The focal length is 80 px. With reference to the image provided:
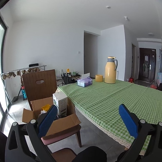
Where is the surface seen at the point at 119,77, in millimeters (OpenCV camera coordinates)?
(1683, -150, 3038)

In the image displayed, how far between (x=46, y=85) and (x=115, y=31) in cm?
354.7

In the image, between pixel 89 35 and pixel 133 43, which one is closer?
pixel 133 43

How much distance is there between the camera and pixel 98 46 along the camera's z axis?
371.1 cm

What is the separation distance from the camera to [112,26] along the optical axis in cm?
270.7

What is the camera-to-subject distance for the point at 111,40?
117.91 inches

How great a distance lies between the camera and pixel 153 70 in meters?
3.099

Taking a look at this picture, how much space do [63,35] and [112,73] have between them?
8.418 ft

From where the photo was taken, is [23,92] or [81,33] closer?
[23,92]

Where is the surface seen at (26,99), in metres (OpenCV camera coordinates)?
(-1.818, 0.588, 2.015)

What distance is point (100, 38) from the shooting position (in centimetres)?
349.3

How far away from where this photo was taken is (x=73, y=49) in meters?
2.878

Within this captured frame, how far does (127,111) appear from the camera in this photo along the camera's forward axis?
0.277 ft

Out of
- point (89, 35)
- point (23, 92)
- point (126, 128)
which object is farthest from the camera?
point (89, 35)

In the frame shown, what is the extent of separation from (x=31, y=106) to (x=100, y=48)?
3870mm

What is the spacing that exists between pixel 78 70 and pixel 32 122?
3175mm
